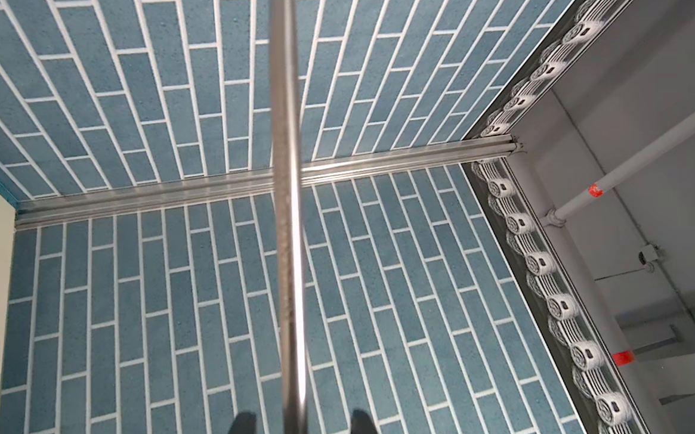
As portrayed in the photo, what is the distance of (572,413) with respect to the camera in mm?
709

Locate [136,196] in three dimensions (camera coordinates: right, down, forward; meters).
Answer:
(-0.377, -0.033, 0.669)

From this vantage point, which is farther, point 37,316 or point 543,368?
point 543,368

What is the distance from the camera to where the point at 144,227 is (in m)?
0.672

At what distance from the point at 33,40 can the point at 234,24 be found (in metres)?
0.216

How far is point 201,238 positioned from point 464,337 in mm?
480

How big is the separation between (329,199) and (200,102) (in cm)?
31.1

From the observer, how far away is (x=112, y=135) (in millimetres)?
544

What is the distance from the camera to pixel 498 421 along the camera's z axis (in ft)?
2.216

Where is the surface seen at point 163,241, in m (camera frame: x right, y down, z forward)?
(-0.326, 0.040, 0.669)

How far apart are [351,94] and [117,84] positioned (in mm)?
336

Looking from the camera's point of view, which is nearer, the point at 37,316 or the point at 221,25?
the point at 221,25

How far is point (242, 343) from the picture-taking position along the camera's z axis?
63.4cm

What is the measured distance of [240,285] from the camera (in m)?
0.668

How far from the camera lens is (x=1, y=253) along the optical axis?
51.4cm

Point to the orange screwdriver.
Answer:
(286, 177)

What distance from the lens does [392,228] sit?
2.544 feet
